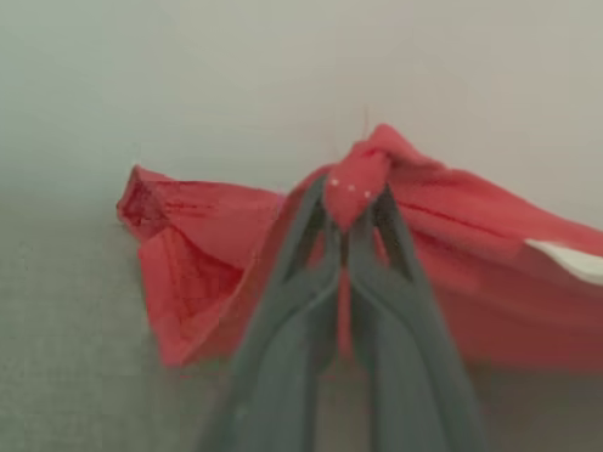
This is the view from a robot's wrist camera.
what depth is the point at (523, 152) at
18.2 inches
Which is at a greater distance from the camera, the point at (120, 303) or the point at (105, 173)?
the point at (105, 173)
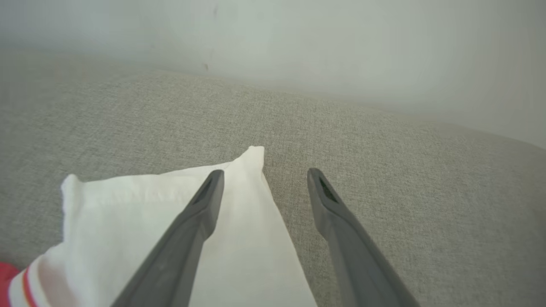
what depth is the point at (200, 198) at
3.5 inches
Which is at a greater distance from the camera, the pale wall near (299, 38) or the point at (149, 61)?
the point at (149, 61)
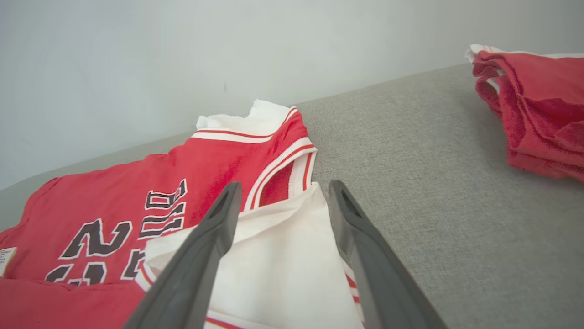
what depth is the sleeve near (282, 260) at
6.6 inches
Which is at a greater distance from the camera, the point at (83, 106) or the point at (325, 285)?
the point at (83, 106)
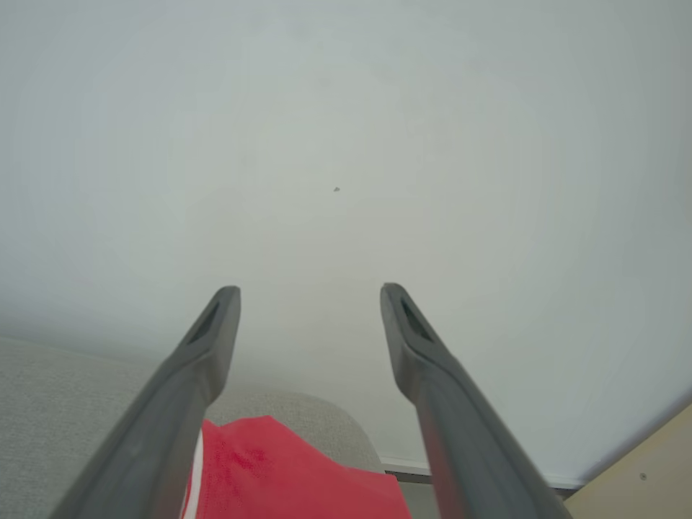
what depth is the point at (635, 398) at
27.4 inches
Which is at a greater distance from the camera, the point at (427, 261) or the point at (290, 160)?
the point at (427, 261)
